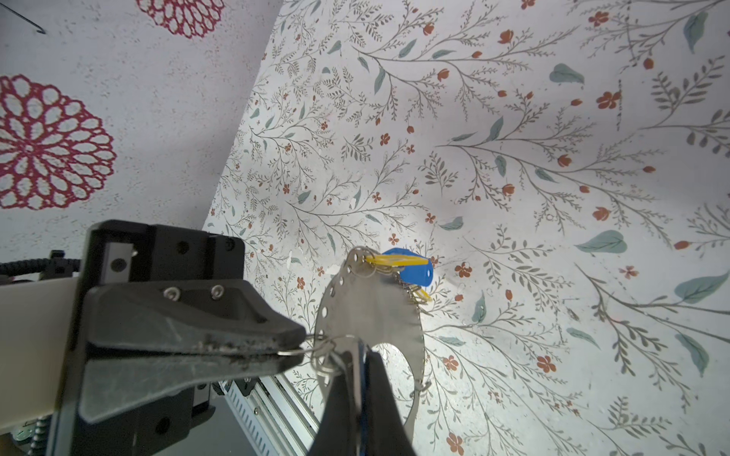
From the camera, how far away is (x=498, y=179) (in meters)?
0.278

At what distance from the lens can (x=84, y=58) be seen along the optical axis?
1.402ft

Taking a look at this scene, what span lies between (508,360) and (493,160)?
19.4cm

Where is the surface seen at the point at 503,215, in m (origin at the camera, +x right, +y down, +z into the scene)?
(0.149, -0.006, 0.271)

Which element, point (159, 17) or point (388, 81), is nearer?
point (388, 81)

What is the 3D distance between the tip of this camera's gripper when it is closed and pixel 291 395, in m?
0.373

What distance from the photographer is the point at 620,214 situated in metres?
0.222

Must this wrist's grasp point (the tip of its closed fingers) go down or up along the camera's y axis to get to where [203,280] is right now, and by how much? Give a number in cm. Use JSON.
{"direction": "up", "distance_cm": 2.1}

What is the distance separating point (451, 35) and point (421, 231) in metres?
0.243

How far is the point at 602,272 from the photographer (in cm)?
22.3

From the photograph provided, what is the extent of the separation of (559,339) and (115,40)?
760 mm

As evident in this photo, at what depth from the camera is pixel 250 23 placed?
1.931 ft

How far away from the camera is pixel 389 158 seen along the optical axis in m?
0.357

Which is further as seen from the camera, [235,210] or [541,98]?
[235,210]

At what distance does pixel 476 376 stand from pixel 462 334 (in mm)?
39

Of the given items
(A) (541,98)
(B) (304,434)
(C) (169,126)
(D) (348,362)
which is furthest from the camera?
(C) (169,126)

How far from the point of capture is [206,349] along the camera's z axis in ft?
0.295

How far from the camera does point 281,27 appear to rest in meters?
0.550

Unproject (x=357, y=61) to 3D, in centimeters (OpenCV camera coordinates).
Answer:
(-0.9, -24.5, 41.6)

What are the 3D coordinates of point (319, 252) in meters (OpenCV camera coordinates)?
(-0.068, 0.045, 0.403)

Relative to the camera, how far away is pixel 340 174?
1.318 ft

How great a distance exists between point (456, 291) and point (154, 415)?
0.263 m

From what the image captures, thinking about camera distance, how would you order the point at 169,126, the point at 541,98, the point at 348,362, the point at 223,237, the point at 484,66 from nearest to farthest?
the point at 348,362 → the point at 223,237 → the point at 541,98 → the point at 484,66 → the point at 169,126

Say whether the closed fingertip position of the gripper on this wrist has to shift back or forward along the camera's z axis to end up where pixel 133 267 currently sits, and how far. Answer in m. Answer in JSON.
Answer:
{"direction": "forward", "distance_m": 0.035}

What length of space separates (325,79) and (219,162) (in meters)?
0.368

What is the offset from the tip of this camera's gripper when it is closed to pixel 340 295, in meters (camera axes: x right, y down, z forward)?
(-0.010, -0.017, 0.030)

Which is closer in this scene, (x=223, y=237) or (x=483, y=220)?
(x=223, y=237)
